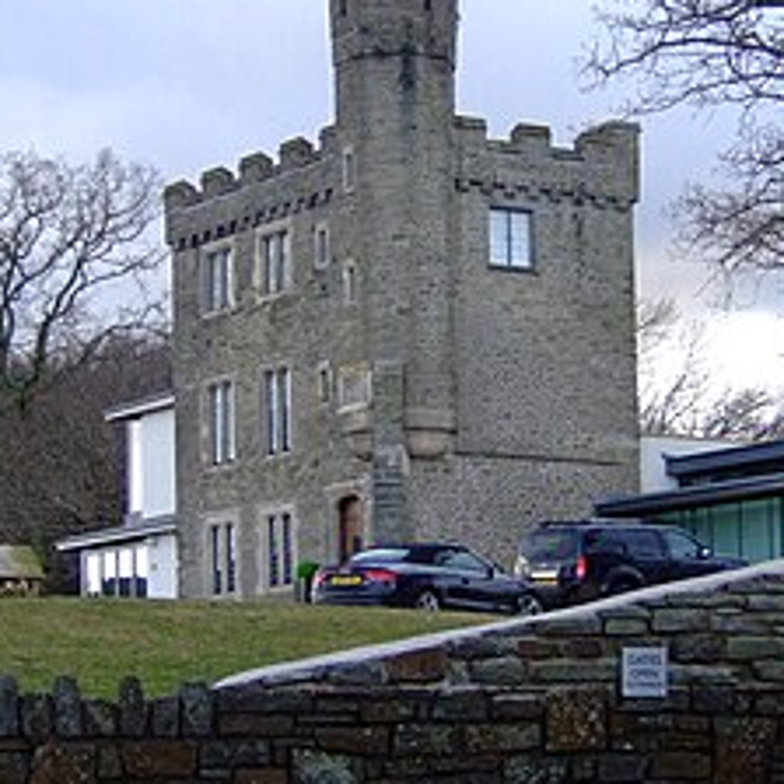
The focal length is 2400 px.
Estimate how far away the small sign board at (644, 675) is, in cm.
1256.2
